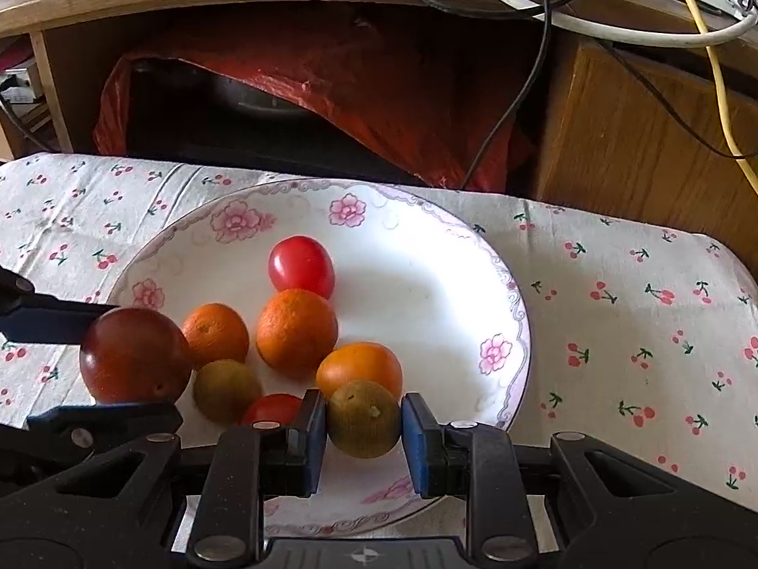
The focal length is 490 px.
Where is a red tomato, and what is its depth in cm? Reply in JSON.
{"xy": [301, 267], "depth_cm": 22.0}
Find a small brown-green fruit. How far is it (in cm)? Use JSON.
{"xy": [363, 418], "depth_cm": 14.2}
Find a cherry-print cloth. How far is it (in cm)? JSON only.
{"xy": [629, 323], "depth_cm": 22.9}
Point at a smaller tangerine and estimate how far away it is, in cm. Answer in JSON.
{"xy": [215, 334], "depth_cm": 19.3}
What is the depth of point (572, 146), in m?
0.268
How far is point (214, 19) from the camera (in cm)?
38.2
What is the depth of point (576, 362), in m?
0.217
